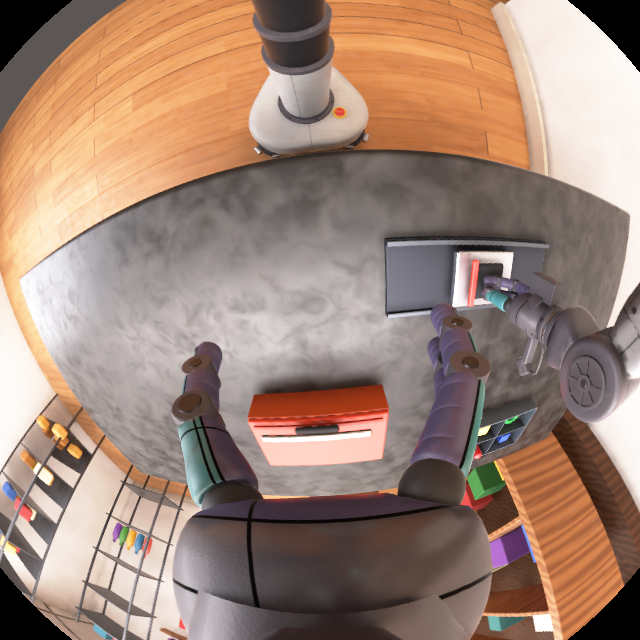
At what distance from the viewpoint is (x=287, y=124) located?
2.028 feet

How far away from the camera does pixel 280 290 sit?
0.283 m

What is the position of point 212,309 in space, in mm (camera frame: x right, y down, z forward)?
(-139, -14, 294)

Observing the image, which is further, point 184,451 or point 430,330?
point 430,330

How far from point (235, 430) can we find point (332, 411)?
0.718 feet

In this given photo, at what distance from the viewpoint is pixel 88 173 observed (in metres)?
0.789

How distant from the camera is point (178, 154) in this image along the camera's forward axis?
83.6 cm

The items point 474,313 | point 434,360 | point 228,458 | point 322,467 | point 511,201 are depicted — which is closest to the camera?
point 228,458

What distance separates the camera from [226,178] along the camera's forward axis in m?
0.220

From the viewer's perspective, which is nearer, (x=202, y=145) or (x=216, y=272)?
(x=216, y=272)

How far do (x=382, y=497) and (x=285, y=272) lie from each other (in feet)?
0.854

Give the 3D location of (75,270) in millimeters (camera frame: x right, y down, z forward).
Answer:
(-414, -84, 257)

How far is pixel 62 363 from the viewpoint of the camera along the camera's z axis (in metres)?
0.359

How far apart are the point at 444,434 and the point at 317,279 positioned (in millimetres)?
250

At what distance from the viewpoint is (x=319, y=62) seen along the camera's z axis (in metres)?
0.294

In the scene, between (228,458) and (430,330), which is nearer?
(228,458)

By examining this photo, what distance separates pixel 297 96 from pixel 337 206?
49.3cm

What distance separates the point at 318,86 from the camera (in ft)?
1.294

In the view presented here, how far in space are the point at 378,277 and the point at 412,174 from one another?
0.126m

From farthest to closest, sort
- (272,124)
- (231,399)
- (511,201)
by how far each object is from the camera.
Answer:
(272,124) → (231,399) → (511,201)

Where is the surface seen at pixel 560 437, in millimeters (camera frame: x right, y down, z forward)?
(1208, 590, 688)

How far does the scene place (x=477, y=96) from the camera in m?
0.661

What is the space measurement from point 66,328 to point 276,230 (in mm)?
500
